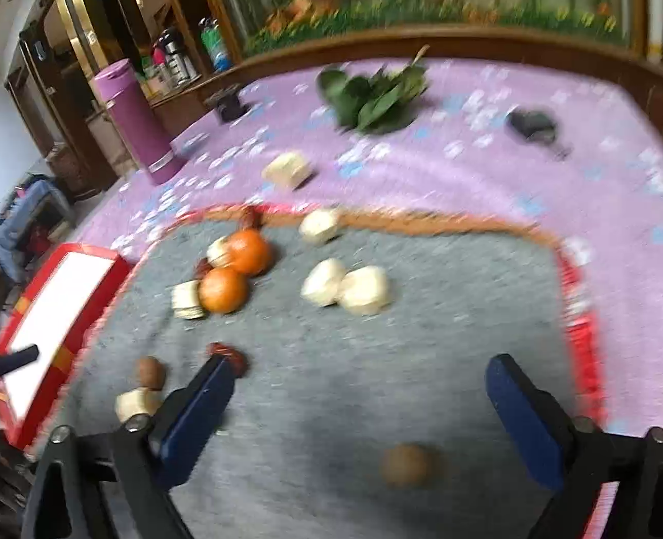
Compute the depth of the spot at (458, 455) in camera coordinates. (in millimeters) 127 mm or so.
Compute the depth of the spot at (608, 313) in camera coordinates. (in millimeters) 142 mm or so.
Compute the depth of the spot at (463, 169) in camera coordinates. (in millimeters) 266 mm or so.
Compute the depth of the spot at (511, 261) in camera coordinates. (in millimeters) 180 mm or so.
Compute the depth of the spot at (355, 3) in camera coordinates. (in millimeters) 972 mm or so.
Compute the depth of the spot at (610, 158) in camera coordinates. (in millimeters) 222 mm or so.
